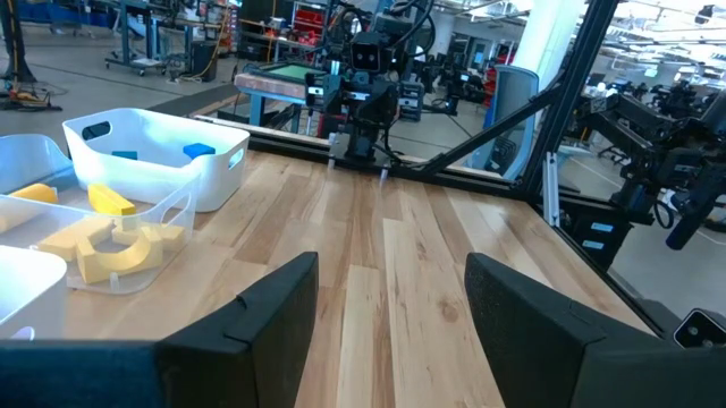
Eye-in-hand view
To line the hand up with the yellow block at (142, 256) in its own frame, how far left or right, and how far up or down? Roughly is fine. You'd move 8 inches left and 4 inches down.
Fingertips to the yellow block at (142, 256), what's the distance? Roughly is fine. Something like 11 inches.
